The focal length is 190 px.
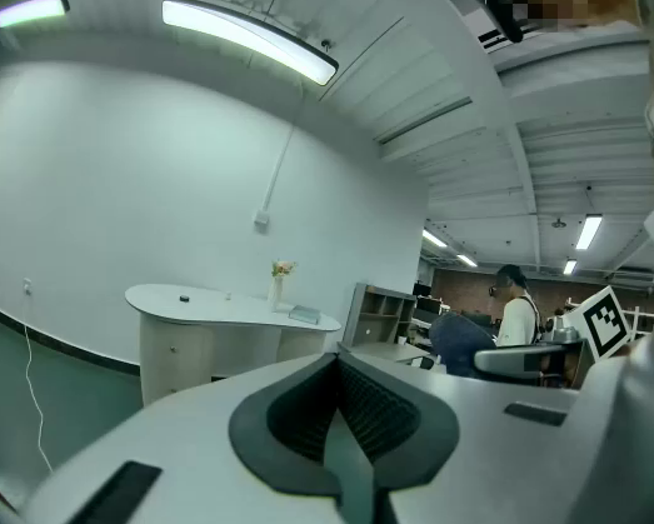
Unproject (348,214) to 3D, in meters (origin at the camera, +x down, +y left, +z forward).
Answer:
(-0.447, -0.197, 1.732)

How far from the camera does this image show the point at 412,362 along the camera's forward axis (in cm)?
175.2

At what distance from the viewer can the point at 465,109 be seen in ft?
3.67

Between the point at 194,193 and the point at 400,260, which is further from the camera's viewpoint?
the point at 400,260

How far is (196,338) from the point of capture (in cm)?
72.9

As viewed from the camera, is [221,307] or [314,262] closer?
[221,307]

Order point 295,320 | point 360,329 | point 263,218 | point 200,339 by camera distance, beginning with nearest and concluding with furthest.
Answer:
point 200,339
point 295,320
point 263,218
point 360,329

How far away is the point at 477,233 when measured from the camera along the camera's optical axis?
3566mm

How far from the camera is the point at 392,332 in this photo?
6.749 feet

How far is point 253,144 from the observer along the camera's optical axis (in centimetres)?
124.6

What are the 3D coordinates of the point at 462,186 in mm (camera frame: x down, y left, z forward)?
(-1100, -1944, 2265)

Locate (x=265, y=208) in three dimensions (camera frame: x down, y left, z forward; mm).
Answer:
(-398, 455, 1347)

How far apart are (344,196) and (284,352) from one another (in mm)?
1376

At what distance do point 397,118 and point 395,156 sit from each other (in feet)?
1.36

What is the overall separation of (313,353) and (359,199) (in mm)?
1432

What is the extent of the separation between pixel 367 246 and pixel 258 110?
1561 mm

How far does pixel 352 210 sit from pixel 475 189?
6.676ft

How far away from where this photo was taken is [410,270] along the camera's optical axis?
2.31 m

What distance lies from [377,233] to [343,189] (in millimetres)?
586

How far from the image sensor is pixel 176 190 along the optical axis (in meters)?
1.02

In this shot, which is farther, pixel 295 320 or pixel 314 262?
pixel 314 262

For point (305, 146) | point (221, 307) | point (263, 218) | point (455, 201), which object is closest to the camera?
point (221, 307)

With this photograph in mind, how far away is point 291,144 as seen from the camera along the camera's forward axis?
1.40m
